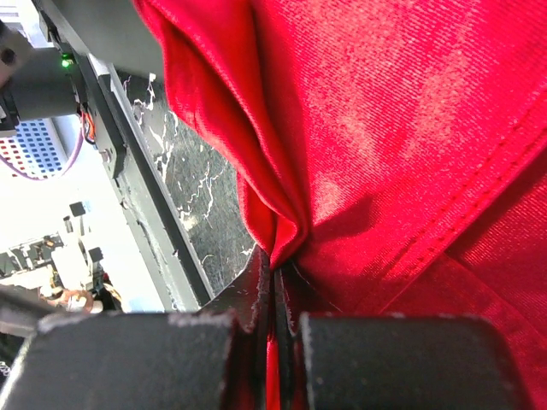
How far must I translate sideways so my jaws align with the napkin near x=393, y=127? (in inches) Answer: right: 1.3
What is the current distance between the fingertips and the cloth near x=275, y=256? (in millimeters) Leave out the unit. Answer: 25
